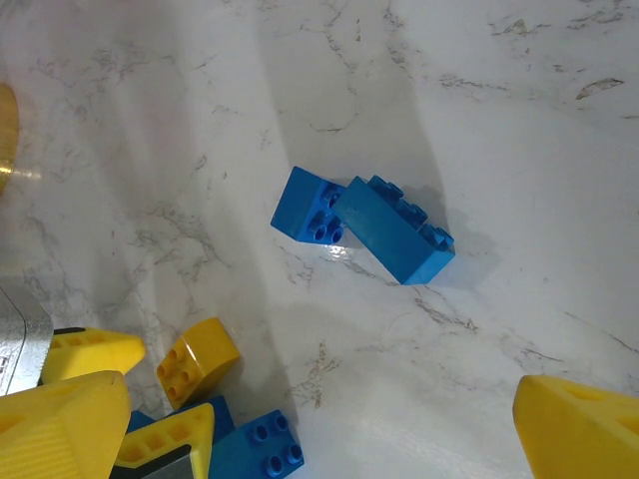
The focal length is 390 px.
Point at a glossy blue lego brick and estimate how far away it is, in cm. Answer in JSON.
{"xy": [391, 227], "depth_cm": 15.8}
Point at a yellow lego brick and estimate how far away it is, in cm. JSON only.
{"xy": [205, 353], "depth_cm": 23.7}
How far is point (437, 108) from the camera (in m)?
0.183
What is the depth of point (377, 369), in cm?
19.1
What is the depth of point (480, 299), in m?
0.168
